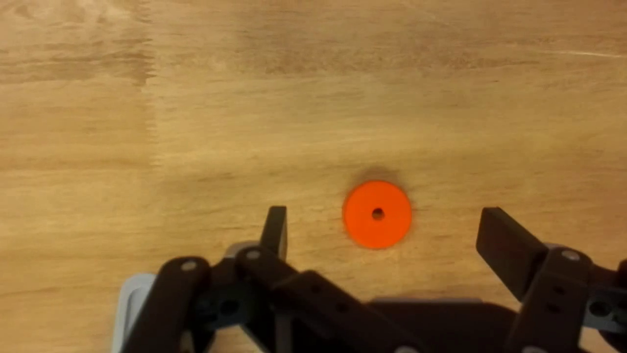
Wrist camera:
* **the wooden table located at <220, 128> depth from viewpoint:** 0.198 metres
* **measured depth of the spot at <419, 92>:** 0.201 metres
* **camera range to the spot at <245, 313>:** 0.116 metres
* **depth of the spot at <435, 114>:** 0.203 metres
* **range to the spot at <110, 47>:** 0.193 metres
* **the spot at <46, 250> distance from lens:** 0.199 metres
